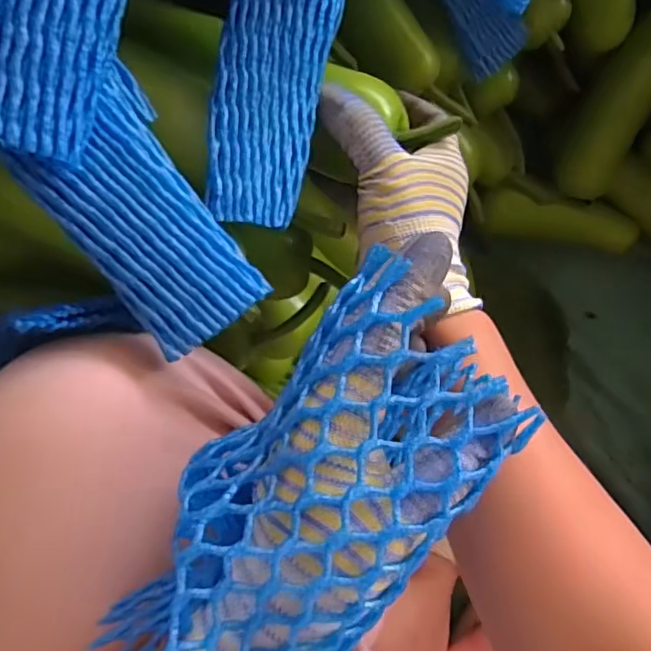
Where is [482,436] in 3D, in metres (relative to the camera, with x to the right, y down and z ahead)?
(0.057, 0.039, 0.200)

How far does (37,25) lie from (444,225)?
0.187 meters

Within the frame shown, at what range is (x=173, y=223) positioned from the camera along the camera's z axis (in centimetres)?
25.7

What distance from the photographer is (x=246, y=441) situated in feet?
0.752

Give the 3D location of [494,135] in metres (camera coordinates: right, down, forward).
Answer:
(0.155, -0.173, 0.509)

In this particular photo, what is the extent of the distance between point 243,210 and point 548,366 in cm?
43.4

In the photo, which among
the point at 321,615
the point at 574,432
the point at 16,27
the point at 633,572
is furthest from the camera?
the point at 574,432

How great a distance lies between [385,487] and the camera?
0.658 feet

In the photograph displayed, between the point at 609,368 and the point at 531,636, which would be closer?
the point at 531,636

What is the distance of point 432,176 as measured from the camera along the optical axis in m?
0.291

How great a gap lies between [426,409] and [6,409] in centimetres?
18.7

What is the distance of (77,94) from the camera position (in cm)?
23.3

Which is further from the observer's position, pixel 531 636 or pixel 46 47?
pixel 531 636

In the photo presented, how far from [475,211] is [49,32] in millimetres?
383

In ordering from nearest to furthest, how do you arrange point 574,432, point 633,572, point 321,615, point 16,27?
point 321,615 < point 16,27 < point 633,572 < point 574,432

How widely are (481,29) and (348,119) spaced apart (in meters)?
0.186

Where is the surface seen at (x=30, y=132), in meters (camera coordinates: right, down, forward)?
(-0.106, -0.071, 0.228)

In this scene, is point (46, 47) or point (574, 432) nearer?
point (46, 47)

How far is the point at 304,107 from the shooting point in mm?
285

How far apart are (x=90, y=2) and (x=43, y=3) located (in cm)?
1.5

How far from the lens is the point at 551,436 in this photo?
0.924ft

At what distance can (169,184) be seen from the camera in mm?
256

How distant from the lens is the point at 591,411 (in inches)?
23.93
